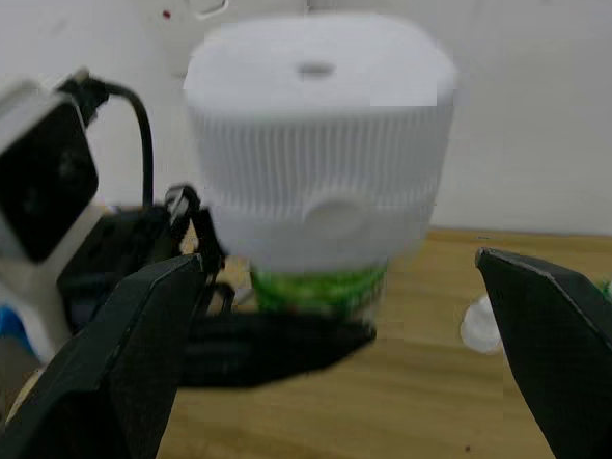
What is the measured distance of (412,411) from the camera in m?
0.255

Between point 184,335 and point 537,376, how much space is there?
0.071 metres

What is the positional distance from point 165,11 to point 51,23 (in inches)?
5.58

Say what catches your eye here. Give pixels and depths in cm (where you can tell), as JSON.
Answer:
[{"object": "heater", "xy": [320, 140], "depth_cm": 6.8}, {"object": "small white cap", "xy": [480, 327]}]

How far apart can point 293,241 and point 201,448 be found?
0.242 metres

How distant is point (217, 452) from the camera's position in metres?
0.264

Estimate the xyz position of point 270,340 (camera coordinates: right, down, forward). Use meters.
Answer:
(-0.010, 0.031, 0.112)

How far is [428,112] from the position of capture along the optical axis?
7.1 centimetres

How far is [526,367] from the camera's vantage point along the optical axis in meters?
0.081

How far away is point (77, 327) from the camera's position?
0.437 feet

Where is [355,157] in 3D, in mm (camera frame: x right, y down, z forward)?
(9, -12, 71)

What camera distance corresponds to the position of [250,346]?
0.370 feet

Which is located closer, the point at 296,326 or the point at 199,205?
the point at 296,326

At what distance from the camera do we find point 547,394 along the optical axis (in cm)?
7.5

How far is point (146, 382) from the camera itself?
69 mm

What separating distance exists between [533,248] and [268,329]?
0.266 metres

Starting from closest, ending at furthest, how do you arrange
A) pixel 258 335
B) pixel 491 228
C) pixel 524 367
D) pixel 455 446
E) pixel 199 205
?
pixel 524 367 → pixel 258 335 → pixel 199 205 → pixel 455 446 → pixel 491 228

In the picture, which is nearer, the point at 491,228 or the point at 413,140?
the point at 413,140
